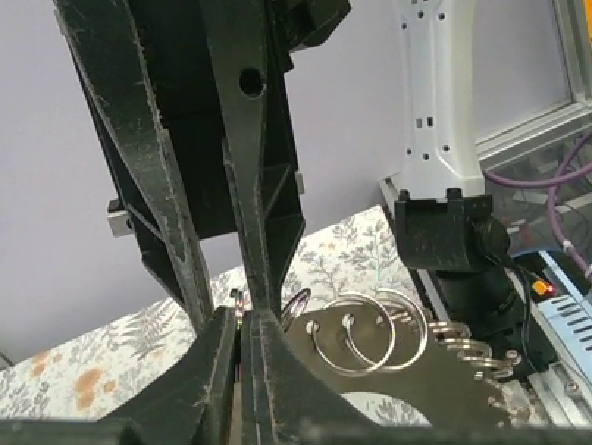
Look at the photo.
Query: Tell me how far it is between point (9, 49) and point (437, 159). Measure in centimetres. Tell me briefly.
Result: Estimated: 56.7 cm.
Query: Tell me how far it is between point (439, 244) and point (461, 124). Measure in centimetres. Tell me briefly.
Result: Estimated: 10.4 cm.
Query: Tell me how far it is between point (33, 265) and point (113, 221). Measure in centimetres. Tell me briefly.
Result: Estimated: 75.2 cm.
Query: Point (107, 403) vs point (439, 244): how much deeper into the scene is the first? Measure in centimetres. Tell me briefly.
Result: It's 22.4 cm farther away.
